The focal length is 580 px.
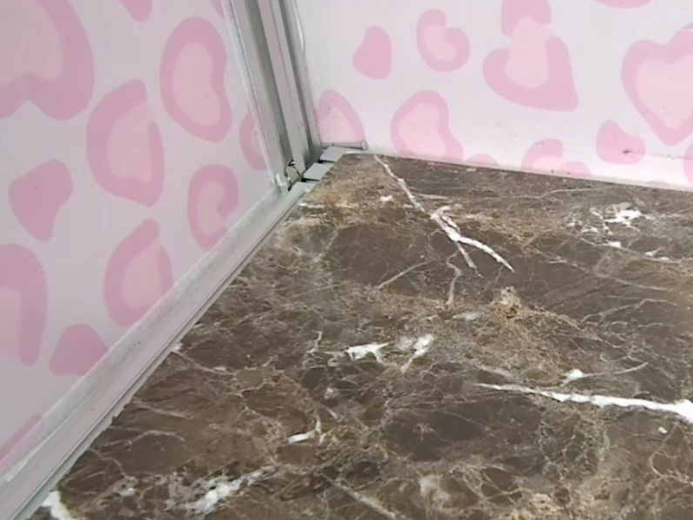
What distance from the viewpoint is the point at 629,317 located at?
0.286m

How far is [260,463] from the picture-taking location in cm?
25.6

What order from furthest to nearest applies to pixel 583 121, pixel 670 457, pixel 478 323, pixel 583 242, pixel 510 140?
1. pixel 510 140
2. pixel 583 121
3. pixel 583 242
4. pixel 478 323
5. pixel 670 457

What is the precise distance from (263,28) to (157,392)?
10.80 inches

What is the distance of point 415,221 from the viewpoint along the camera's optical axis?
1.275 ft

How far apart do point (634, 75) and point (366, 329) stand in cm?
25.9

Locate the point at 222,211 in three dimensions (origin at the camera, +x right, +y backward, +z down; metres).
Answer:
(-0.085, -0.487, -0.030)

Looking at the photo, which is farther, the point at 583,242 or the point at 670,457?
the point at 583,242

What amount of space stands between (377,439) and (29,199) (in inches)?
8.61

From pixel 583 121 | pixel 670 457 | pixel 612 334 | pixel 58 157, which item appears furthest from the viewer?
pixel 583 121

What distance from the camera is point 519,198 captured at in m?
0.396

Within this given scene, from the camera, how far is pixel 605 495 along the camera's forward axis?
0.678 ft

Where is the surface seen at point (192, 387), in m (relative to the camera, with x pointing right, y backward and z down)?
(-0.069, -0.299, 0.058)

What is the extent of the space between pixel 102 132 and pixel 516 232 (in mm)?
241

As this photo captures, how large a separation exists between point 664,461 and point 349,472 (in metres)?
0.133

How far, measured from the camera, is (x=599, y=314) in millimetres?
290

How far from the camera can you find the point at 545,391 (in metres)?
0.256

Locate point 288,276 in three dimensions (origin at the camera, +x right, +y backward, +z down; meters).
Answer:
(-0.030, -0.361, 0.011)

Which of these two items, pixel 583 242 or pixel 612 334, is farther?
pixel 583 242

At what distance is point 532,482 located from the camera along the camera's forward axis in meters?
0.219

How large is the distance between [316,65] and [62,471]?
0.337 m

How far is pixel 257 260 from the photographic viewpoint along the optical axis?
0.377 metres

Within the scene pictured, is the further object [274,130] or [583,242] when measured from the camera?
[274,130]
